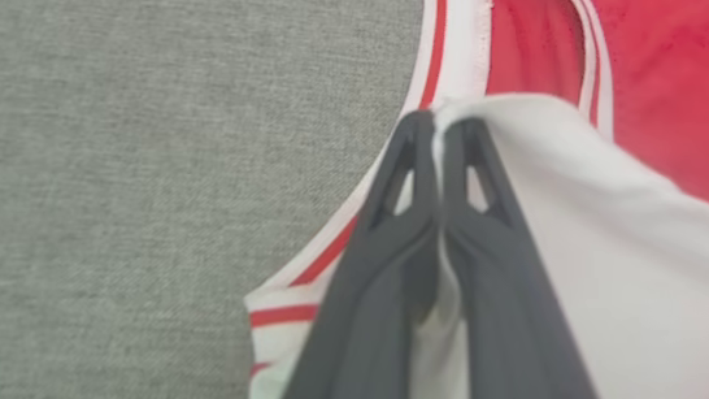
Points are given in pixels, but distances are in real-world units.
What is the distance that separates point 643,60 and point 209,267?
0.151 m

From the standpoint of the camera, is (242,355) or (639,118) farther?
(639,118)

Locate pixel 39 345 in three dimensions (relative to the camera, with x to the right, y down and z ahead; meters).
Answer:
(-0.070, 0.031, 0.165)

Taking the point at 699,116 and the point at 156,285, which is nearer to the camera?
the point at 156,285

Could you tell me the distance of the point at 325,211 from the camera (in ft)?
0.595

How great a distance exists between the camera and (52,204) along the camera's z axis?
0.581 ft

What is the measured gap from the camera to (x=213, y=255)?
17.5 cm

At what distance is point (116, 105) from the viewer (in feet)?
0.618

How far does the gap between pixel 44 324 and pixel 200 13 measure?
0.096 metres

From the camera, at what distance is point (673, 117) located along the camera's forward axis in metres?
0.200

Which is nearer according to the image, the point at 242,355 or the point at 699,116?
the point at 242,355

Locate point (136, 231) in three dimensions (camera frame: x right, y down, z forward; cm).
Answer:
(-5.4, 0.7, 17.6)

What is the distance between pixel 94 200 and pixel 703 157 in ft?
0.590

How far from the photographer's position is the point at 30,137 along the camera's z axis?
0.184 metres

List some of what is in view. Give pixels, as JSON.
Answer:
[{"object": "white sleeve", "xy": [630, 243]}]

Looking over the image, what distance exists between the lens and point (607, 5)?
8.23 inches

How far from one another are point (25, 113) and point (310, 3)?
0.086 m

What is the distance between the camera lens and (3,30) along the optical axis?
0.642 ft
